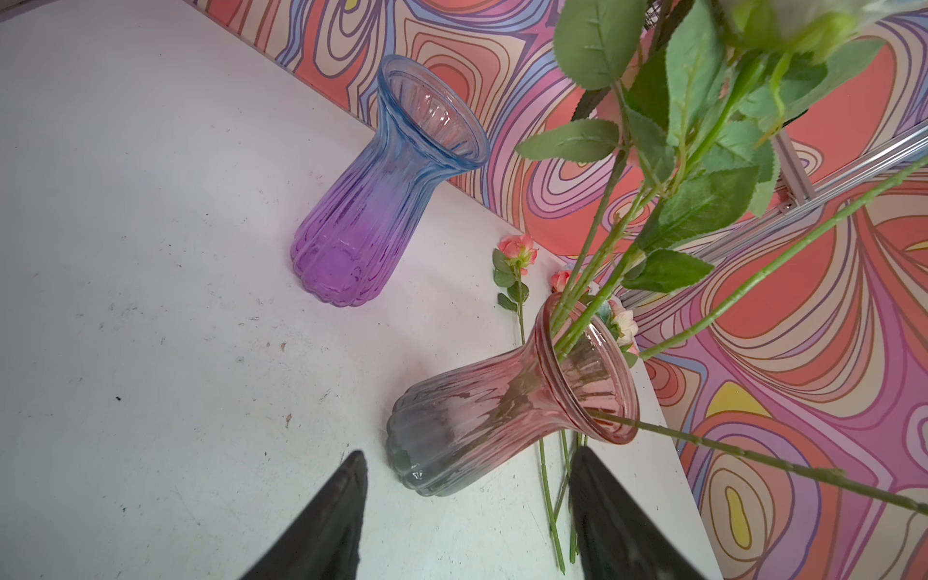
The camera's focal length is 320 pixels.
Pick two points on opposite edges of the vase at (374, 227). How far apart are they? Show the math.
Actual size: about 22.9 cm
Edge pixels: (336, 305), (446, 85)
Size in the image = sqrt((446 - 336)^2 + (305 - 85)^2) = 246 px
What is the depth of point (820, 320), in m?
0.647
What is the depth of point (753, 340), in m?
0.721
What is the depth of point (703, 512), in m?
0.683
